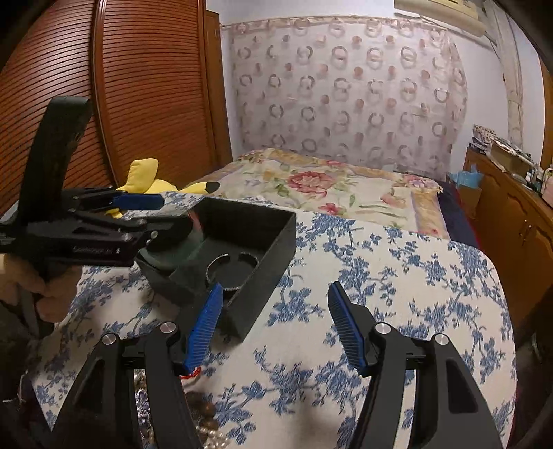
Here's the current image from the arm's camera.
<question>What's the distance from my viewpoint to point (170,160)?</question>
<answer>99.8 centimetres.</answer>
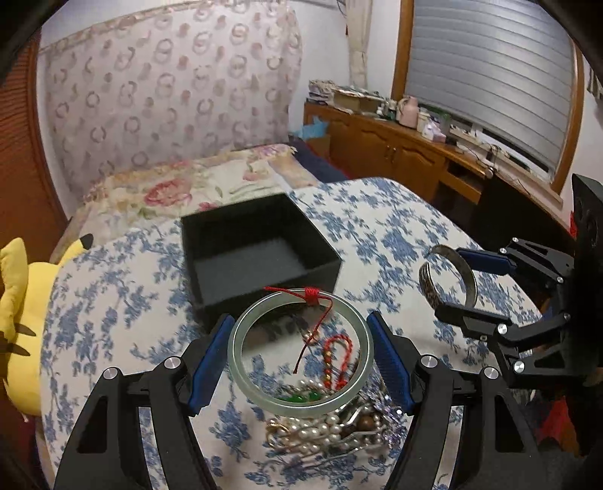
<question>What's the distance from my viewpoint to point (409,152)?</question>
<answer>124.1 centimetres.</answer>
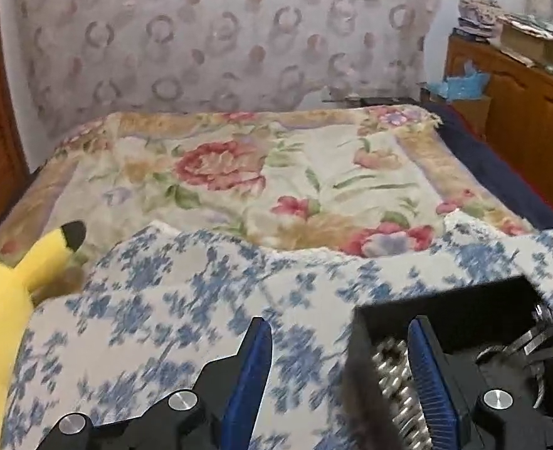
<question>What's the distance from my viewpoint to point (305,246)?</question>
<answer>75.6 centimetres.</answer>
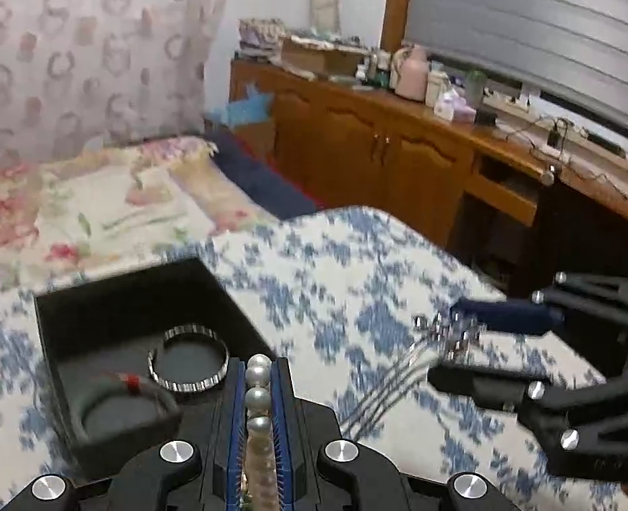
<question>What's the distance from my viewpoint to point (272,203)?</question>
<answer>116.3 centimetres.</answer>
